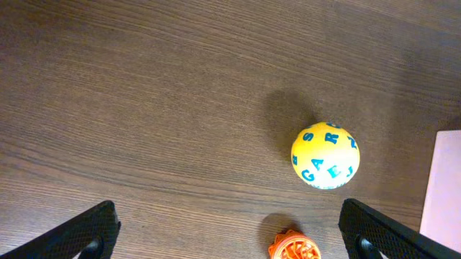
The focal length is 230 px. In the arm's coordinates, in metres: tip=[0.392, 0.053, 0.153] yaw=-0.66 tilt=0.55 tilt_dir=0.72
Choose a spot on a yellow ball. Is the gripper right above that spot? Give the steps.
Yellow ball: at (325, 153)
Where the gripper would land: (212, 173)
Gap right in the image ≈ 0.100 m
Gap up in the image ≈ 0.023 m
Image right, in the arm's axes = (cos(yaw), sin(yaw)) = (cos(-0.66), sin(-0.66)) = (0.790, -0.613)
Image up, in the arm's axes = (-sin(yaw), cos(yaw)) = (0.613, 0.790)
Move = gap right * image right + gap up * image up = 0.100 * (0.790, -0.613) + 0.023 * (0.613, 0.790) = (0.093, -0.043) m
New position = tip + move = (0.392, 0.053) + (0.093, -0.043) = (0.485, 0.010) m
Distance to move = sqrt(0.093^2 + (-0.043)^2) = 0.102 m
Lined up (within 0.02 m)? 0.102 >= 0.02, so no
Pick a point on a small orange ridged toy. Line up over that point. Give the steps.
Small orange ridged toy: at (293, 247)
Where the gripper would land: (212, 173)
Gap right in the image ≈ 0.084 m
Gap up in the image ≈ -0.074 m
Image right, in the arm's axes = (cos(yaw), sin(yaw)) = (cos(-0.66), sin(-0.66)) = (0.790, -0.613)
Image up, in the arm's axes = (-sin(yaw), cos(yaw)) = (0.613, 0.790)
Move = gap right * image right + gap up * image up = 0.084 * (0.790, -0.613) + (-0.074) * (0.613, 0.790) = (0.021, -0.110) m
New position = tip + move = (0.392, 0.053) + (0.021, -0.110) = (0.413, -0.057) m
Distance to move = sqrt(0.021^2 + (-0.110)^2) = 0.112 m
Lined up before moving (within 0.02 m)? 0.112 >= 0.02, so no
